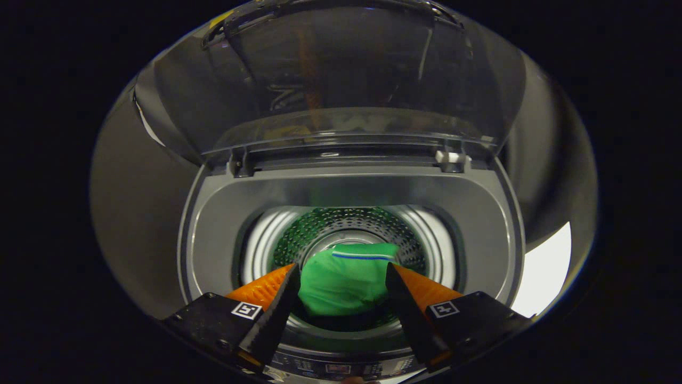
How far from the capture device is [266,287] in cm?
9.6

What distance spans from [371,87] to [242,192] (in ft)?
0.682

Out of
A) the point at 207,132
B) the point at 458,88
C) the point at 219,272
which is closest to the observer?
the point at 458,88

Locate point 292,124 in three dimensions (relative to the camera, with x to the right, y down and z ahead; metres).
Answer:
(-0.061, -0.092, 0.174)

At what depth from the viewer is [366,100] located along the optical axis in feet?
0.495

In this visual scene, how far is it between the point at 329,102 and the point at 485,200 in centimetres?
21.5

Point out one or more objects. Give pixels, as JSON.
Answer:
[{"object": "drum", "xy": [346, 229]}, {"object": "green garment", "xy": [343, 285]}]

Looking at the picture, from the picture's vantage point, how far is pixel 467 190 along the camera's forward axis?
0.167 m

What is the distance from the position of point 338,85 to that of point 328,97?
0.064 feet

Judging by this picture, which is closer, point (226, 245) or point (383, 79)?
point (383, 79)

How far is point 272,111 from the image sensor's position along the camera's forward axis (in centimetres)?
15.9

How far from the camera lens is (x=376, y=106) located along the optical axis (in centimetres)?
15.8

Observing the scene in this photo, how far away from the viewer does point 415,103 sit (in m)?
0.149

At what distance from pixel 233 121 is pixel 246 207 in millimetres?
137

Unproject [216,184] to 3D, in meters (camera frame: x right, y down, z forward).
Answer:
(-0.171, -0.016, 0.178)

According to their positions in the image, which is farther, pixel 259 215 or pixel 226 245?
pixel 259 215

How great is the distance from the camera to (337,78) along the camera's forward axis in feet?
0.410

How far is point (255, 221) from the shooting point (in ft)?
0.736
